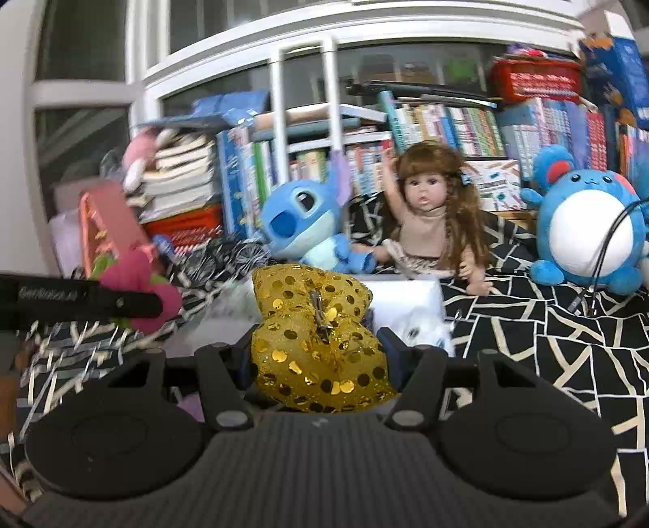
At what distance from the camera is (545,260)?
0.385m

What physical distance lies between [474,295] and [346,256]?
0.693 ft

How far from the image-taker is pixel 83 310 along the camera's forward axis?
13.2 centimetres

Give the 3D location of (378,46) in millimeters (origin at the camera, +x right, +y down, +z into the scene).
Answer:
(159, -594, 681)

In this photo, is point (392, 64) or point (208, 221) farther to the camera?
point (392, 64)

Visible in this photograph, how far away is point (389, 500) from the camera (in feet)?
0.124

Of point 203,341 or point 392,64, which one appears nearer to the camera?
point 203,341

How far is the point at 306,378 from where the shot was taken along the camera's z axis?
11.8 cm

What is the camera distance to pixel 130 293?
168 mm

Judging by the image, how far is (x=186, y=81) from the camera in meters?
0.745

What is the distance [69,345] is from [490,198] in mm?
807

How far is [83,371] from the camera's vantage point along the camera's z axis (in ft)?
0.999

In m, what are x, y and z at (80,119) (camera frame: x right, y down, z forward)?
(-0.681, -0.398, 0.580)

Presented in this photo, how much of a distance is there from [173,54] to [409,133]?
769mm

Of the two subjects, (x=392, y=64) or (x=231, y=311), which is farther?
(x=392, y=64)

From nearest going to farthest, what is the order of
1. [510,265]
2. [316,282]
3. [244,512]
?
1. [244,512]
2. [316,282]
3. [510,265]

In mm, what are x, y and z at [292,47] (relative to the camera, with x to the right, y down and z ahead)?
(-56, -423, 493)

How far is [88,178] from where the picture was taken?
63.9 centimetres

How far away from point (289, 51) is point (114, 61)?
2.163ft

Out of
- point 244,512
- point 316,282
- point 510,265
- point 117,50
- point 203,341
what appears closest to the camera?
point 244,512

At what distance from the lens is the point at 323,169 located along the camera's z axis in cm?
58.7

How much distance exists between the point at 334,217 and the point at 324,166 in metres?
0.156

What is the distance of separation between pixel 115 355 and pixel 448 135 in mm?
702
